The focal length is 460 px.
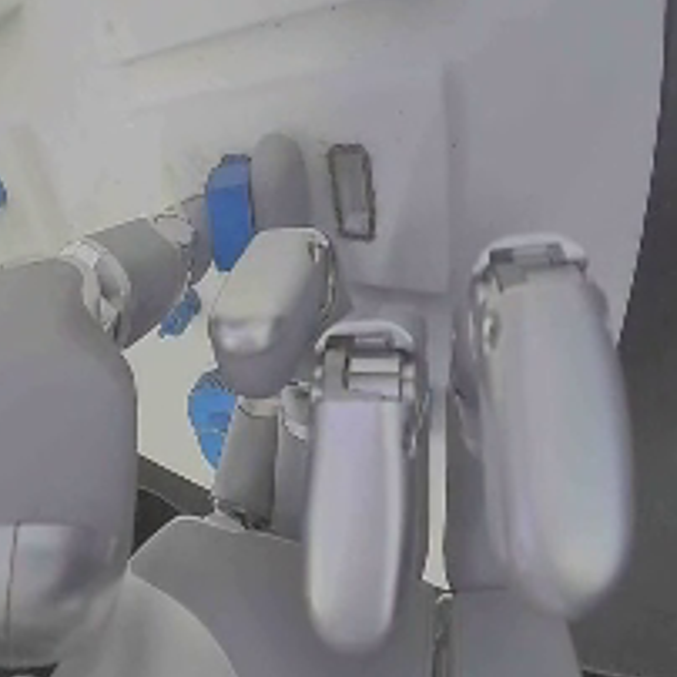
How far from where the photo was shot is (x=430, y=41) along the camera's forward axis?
0.339 ft

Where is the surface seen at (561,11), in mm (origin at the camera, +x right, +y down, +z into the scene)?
(54, -55, 90)

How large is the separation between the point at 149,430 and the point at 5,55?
0.697ft

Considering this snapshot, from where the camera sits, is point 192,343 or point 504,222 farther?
point 192,343

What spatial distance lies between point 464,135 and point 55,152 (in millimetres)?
170

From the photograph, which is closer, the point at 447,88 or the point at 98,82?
the point at 447,88

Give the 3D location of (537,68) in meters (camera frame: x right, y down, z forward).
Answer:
(0.050, -0.048, 0.099)

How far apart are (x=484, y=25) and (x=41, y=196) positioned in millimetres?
198

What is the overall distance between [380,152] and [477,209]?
3.0 centimetres

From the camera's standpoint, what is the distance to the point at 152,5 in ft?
0.361

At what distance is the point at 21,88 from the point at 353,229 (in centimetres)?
15.7

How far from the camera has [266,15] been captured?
4.07 inches

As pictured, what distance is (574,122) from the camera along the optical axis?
10.3cm

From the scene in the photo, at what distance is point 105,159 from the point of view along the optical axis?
0.160 m

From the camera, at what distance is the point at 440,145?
4.37 inches

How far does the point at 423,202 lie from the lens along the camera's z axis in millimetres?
121

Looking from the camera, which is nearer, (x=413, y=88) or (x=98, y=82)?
(x=413, y=88)

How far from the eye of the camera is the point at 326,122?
0.118 meters

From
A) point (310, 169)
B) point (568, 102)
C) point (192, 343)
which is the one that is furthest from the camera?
point (192, 343)

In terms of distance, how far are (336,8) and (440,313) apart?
0.080 meters

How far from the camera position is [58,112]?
154 millimetres

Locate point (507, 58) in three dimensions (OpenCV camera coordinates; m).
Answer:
(0.043, -0.051, 0.100)

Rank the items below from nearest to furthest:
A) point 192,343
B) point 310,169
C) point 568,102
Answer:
point 568,102, point 310,169, point 192,343
